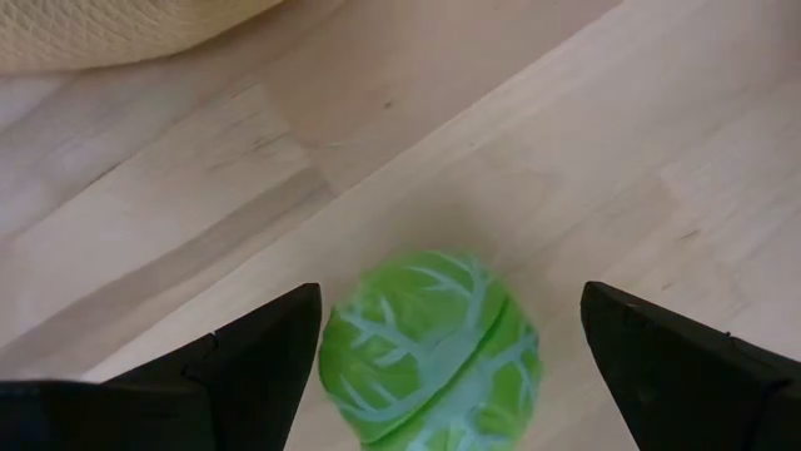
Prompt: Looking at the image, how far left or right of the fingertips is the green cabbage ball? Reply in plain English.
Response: Laterally, the green cabbage ball lies away from the gripper tips by 0.5 cm left.

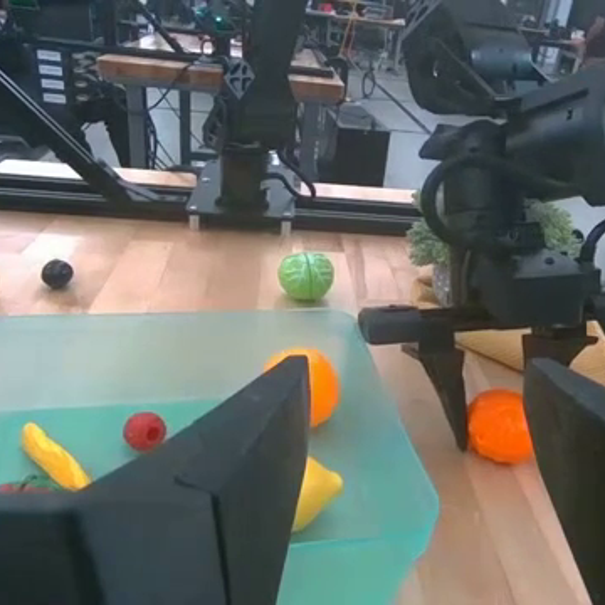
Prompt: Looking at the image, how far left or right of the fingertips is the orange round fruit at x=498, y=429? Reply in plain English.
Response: Laterally, the orange round fruit at x=498, y=429 lies away from the gripper tips by 8.2 cm right.

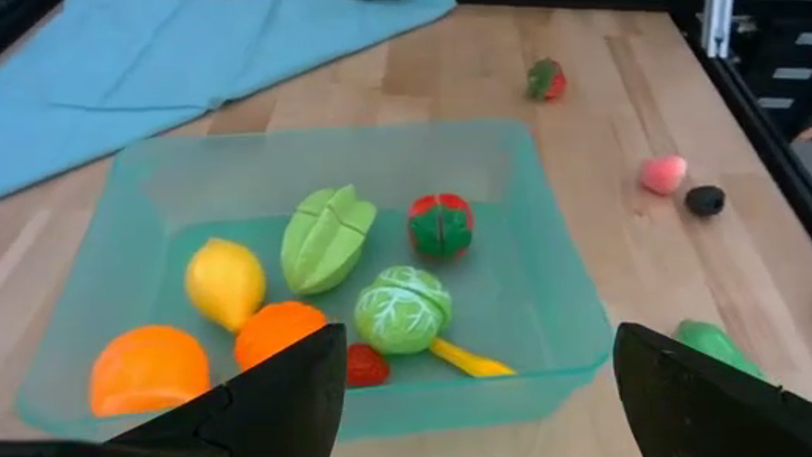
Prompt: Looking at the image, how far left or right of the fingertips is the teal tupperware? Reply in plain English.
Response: Laterally, the teal tupperware lies away from the gripper tips by 16.8 cm left.

